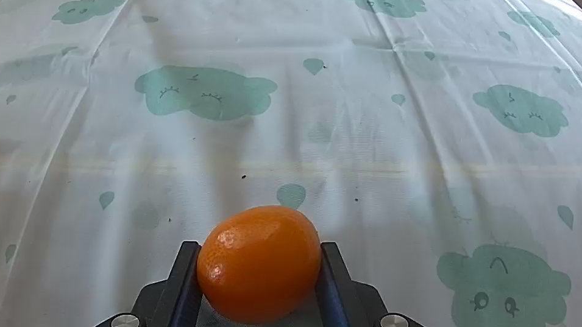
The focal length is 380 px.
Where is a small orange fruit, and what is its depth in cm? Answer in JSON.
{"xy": [259, 258], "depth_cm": 9.8}
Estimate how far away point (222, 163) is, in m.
0.16
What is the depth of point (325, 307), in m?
0.10
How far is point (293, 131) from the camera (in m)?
0.17
